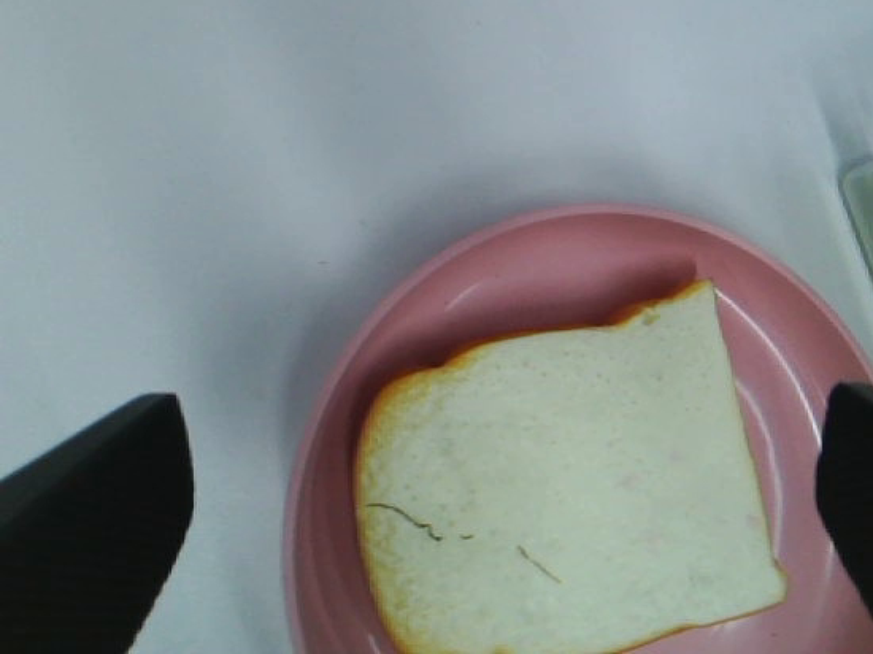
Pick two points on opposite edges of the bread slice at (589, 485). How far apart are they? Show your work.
Real span ≈ 13.0 cm
Edge pixels: (362, 549), (744, 442)
Span in pixels = sqrt((744 - 362)^2 + (549 - 442)^2) = 397 px
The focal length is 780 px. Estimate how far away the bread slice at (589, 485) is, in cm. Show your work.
Distance from the camera = focal length * real span / span in pixels = 780 * 13.0 / 397 = 25.5 cm
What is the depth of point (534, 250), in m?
0.258
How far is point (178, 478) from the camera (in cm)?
11.6
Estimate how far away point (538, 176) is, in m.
0.283
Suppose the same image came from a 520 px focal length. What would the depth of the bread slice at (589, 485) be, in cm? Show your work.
Distance from the camera = focal length * real span / span in pixels = 520 * 13.0 / 397 = 17.0 cm
